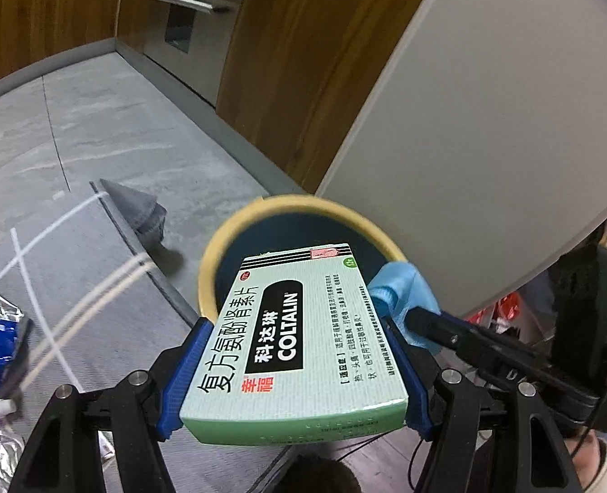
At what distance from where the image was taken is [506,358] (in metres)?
0.101

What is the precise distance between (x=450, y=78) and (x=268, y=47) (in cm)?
40.7

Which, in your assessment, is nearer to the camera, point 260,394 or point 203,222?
point 260,394

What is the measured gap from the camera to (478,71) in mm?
204

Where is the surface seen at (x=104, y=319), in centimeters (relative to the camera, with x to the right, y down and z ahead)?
(-19.4, 7.0, 21.4)

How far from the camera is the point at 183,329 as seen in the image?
239 mm

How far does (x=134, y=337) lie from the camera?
0.712 ft

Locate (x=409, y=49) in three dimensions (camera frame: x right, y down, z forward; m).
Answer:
(0.121, -0.222, 0.240)

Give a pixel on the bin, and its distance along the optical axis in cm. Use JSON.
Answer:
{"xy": [208, 269], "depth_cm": 25.0}

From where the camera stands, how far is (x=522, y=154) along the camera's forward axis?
0.217 meters

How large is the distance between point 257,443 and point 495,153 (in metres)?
0.324

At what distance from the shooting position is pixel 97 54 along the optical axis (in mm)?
903

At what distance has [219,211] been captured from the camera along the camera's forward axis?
2.059 ft

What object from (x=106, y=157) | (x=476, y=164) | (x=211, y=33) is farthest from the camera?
(x=106, y=157)

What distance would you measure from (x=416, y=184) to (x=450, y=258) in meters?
0.110

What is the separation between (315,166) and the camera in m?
0.557

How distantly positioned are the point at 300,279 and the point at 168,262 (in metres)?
0.465

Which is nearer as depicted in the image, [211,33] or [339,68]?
[339,68]
